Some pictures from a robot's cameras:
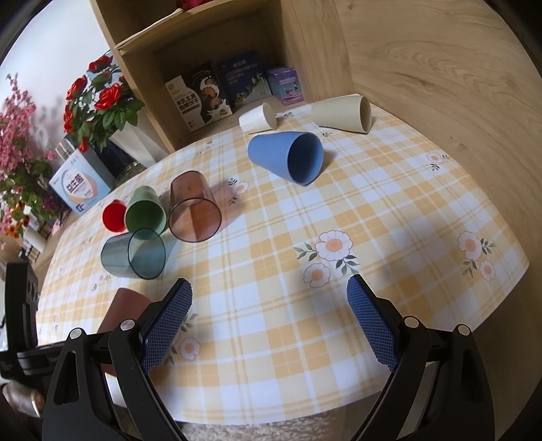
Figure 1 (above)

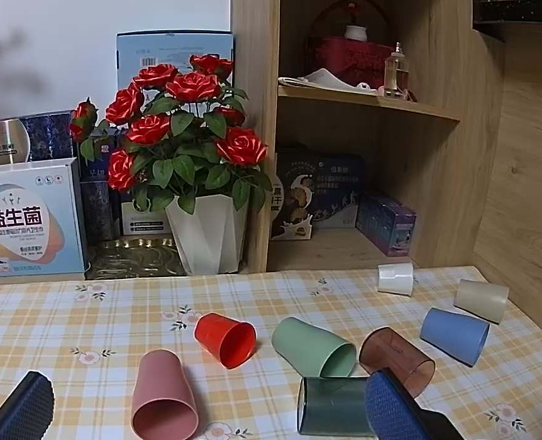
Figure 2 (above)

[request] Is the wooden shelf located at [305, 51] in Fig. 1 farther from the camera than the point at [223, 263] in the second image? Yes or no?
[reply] no
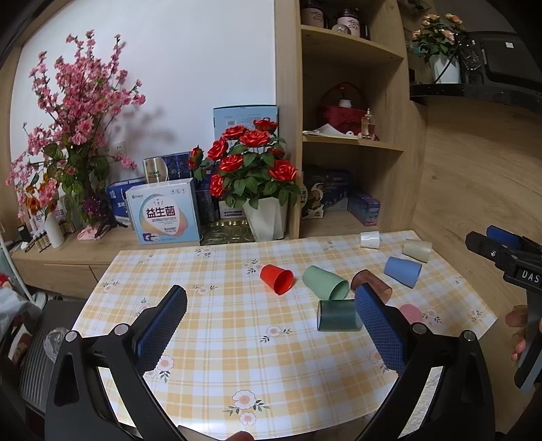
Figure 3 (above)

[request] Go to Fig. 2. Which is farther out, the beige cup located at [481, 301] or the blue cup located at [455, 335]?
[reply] the beige cup
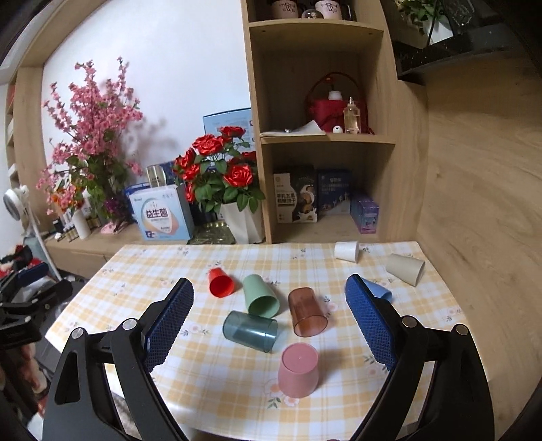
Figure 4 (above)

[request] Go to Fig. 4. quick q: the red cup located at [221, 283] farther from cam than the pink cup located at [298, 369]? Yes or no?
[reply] yes
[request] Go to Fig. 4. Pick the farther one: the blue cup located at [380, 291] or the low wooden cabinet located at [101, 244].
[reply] the low wooden cabinet
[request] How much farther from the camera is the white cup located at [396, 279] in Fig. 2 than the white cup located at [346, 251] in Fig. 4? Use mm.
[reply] 132 millimetres
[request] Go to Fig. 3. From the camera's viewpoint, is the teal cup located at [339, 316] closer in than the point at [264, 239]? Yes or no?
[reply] yes
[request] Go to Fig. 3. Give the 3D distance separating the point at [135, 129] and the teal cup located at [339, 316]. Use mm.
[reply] roughly 1132 millimetres
